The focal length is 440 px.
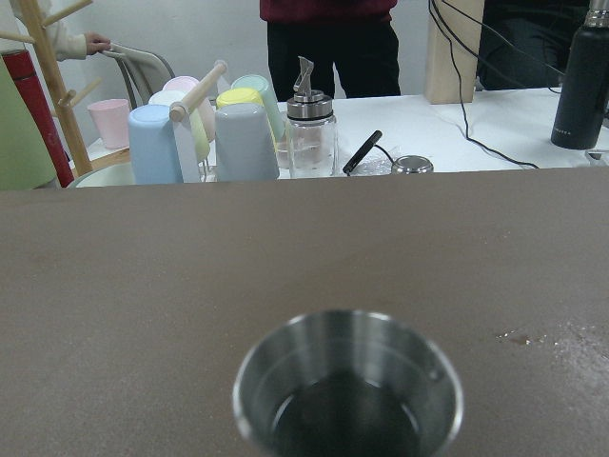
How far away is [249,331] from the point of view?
0.897ft

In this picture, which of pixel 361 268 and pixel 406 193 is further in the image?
pixel 406 193

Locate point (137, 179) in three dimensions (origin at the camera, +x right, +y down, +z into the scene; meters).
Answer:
(-0.198, -0.061, 0.525)

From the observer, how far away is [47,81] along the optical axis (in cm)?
64.6

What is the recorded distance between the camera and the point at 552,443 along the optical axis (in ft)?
0.66

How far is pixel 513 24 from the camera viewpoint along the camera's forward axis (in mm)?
1217

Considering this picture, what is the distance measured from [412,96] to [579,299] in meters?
0.88

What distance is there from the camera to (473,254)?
32.8 centimetres

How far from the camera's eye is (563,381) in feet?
0.75

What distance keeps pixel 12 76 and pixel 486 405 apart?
592mm

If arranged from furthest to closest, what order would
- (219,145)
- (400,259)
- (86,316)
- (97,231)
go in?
(219,145) > (97,231) > (400,259) > (86,316)

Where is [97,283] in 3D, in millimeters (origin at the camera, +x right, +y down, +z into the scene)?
(-153, 39, 327)

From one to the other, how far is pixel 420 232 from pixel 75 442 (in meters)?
0.27

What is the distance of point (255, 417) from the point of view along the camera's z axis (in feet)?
0.73

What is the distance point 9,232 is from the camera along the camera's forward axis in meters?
0.40

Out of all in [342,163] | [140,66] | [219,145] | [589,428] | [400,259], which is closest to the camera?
[589,428]

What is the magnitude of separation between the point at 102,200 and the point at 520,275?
38.4 cm

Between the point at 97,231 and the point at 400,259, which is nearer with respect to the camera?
the point at 400,259

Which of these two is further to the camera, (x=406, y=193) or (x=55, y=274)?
(x=406, y=193)

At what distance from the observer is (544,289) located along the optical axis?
29.0cm

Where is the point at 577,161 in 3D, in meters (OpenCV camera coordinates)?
(0.433, -0.111, 0.703)

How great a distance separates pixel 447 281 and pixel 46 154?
0.49 metres

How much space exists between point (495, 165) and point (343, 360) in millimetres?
572
